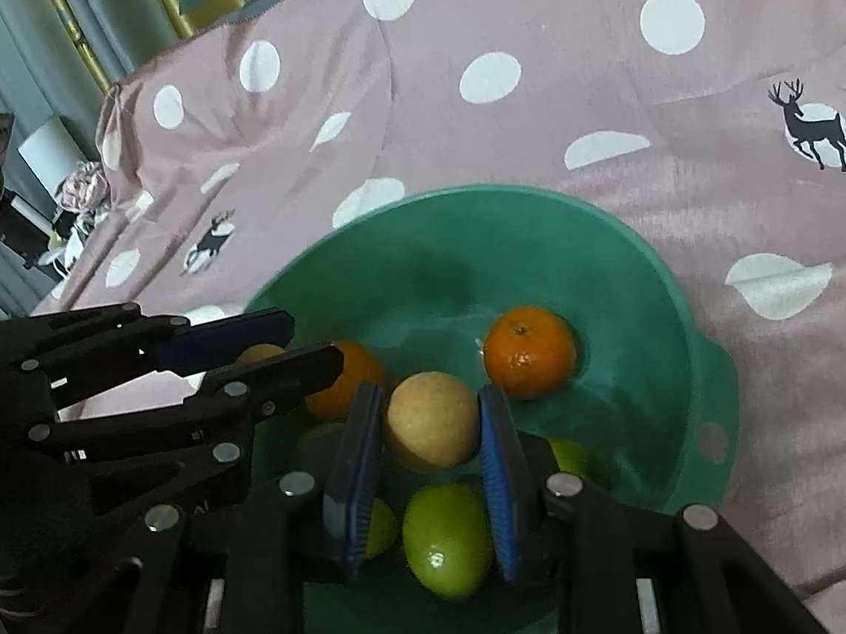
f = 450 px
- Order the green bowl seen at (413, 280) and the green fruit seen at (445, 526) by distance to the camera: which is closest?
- the green fruit
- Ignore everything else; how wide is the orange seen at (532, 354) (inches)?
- ~1.7 in
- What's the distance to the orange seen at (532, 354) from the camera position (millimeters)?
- ~193 mm
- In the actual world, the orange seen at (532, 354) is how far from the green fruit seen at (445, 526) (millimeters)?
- ~82 mm
